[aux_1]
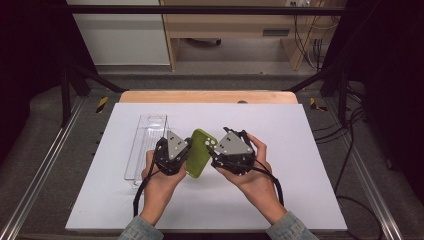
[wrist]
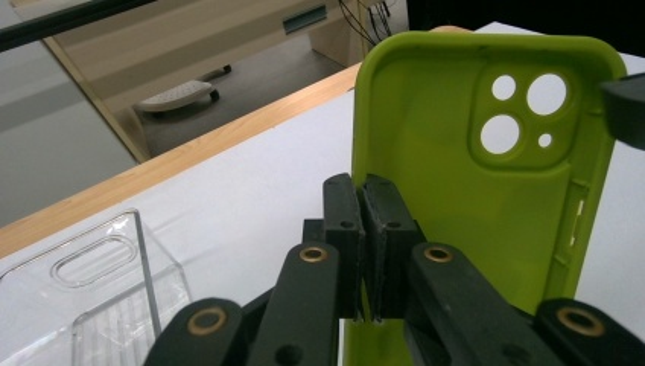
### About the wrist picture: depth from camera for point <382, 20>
The photo places point <382, 20> at a depth of 68.3in.

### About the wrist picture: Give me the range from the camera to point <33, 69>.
The depth of point <33, 69> is 41.5in.

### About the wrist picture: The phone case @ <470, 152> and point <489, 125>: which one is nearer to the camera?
Weighing the phone case @ <470, 152> against point <489, 125> for camera distance, the nearer is the phone case @ <470, 152>.

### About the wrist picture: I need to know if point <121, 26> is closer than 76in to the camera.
Yes

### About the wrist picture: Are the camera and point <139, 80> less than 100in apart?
Yes

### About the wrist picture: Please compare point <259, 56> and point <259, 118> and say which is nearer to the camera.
Between point <259, 56> and point <259, 118>, the one closer to the camera is point <259, 118>.

